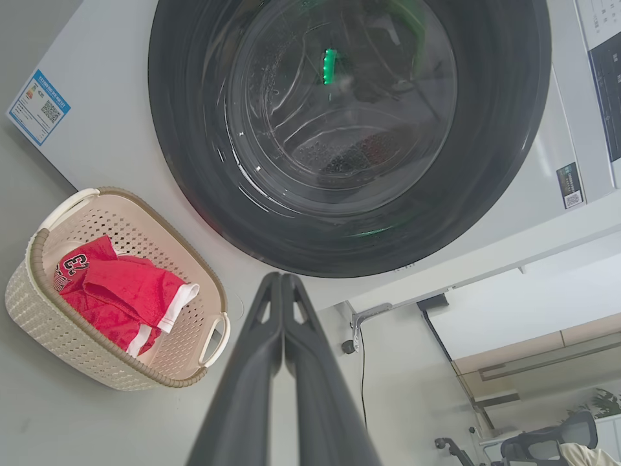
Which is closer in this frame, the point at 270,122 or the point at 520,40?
the point at 520,40

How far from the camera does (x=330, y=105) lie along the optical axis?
1.565 feet

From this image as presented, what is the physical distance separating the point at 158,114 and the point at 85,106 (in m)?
0.123

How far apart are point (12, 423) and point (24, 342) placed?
9.3 centimetres

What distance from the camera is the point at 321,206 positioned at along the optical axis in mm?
508

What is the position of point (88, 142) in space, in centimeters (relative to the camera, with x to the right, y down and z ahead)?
(-34.4, -14.3, 46.1)

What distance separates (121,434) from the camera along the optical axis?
0.416 metres

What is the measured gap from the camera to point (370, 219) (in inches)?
19.39

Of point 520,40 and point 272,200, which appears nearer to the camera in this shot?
point 520,40

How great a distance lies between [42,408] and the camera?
0.340 meters

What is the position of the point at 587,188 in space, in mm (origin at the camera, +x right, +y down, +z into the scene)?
(373, -60, 453)

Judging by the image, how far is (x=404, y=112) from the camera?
0.454 meters

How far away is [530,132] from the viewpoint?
40.1 cm

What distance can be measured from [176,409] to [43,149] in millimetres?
487

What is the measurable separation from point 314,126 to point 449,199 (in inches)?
8.65

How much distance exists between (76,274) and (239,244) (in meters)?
0.234

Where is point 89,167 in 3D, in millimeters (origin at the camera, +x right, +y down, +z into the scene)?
(-353, -107, 474)

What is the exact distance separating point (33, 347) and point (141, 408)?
0.188 metres

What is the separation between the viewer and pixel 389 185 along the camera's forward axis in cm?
48.9

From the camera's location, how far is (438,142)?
446mm

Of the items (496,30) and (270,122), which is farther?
(270,122)
